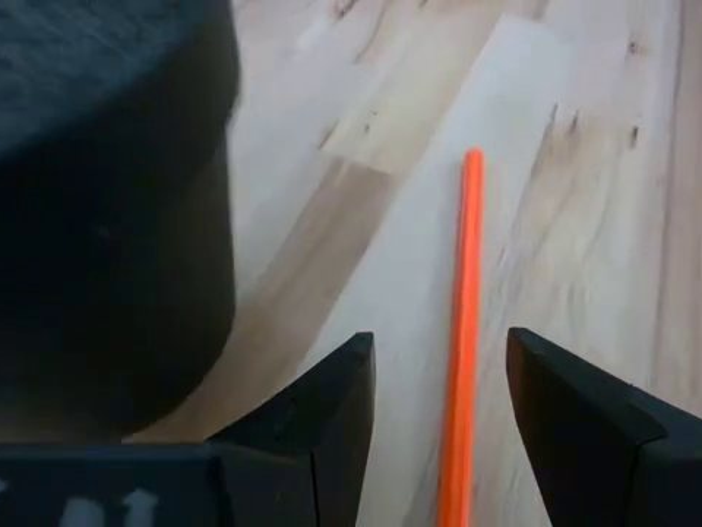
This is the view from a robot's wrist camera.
Question: Quick one: depth of the spot at pixel (119, 286)? Use m.
Answer: about 0.08 m

Question: Which has the larger depth value, the spot at pixel (685, 227) or the spot at pixel (518, 109)?
Answer: the spot at pixel (518, 109)

Question: Estimate the distance from the camera to the spot at pixel (326, 158). Use m.
Answer: about 0.19 m

Question: Determine the distance from the spot at pixel (119, 286) to the spot at pixel (685, 227). Use m.
Answer: about 0.19 m

Question: Could you tell me how far apart the spot at pixel (398, 60) and the spot at pixel (518, 109) really are? Use m.
Answer: about 0.06 m

Question: How much more remote from the camera is the spot at pixel (398, 60) than the spot at pixel (436, 161)? Use m.
Answer: about 0.04 m

